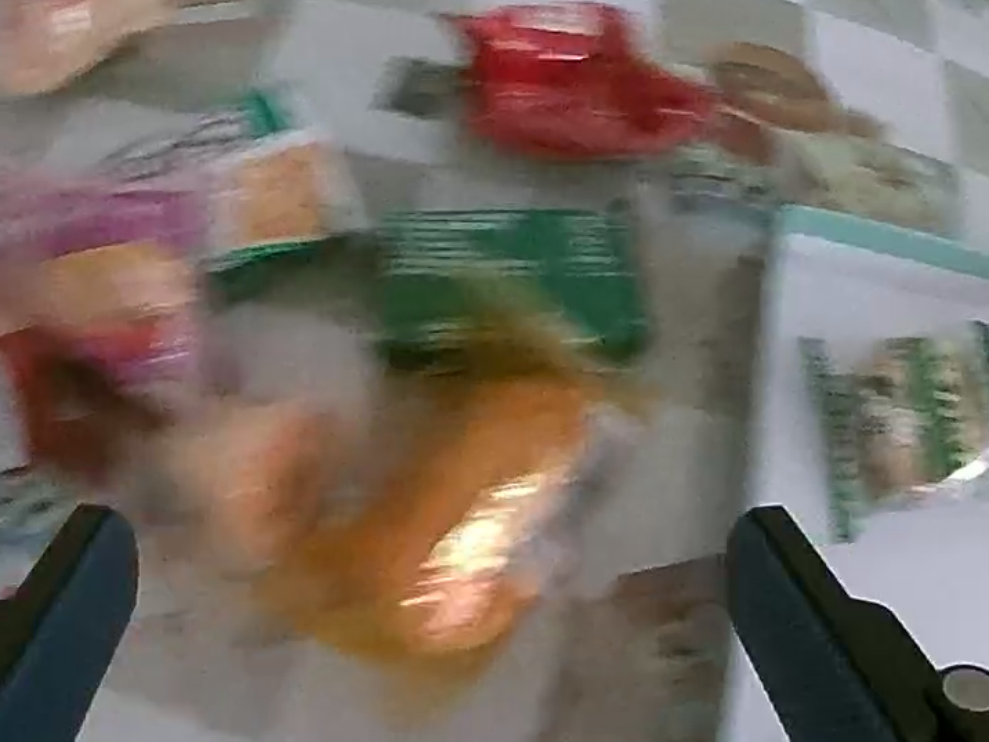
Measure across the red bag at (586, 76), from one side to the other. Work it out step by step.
Real size: about 4.5 cm
Opposite edges: (583, 3), (591, 156)
Size in the image = sqrt((591 - 583)^2 + (156 - 3)^2) = 153 px
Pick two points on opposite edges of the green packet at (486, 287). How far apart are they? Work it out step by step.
Real size: about 7.4 cm
Opposite edges: (378, 290), (639, 284)
Size in the image = sqrt((639 - 378)^2 + (290 - 284)^2) = 261 px
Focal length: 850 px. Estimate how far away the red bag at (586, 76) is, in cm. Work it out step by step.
Distance = focal length * real size / size in the image = 850 * 4.5 / 153 = 25.0 cm
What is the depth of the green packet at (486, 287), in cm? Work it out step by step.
Distance = focal length * real size / size in the image = 850 * 7.4 / 261 = 24.1 cm
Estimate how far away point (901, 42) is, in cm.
31.6
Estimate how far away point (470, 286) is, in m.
0.232
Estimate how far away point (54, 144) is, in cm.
27.7
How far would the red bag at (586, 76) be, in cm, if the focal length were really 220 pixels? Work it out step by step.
Distance = focal length * real size / size in the image = 220 * 4.5 / 153 = 6.5 cm
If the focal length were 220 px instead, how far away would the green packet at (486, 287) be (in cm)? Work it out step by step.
Distance = focal length * real size / size in the image = 220 * 7.4 / 261 = 6.2 cm
